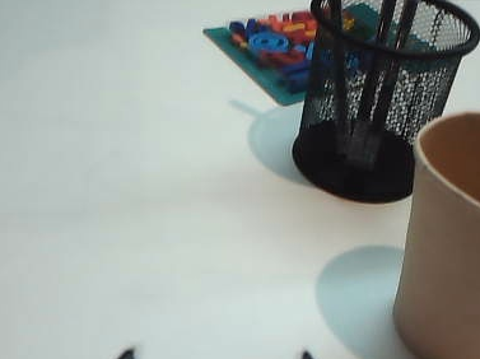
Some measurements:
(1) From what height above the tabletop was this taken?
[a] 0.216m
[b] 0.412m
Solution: [a] 0.216m
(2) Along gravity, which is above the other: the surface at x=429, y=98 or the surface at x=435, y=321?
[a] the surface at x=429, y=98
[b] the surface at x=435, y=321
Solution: [a] the surface at x=429, y=98
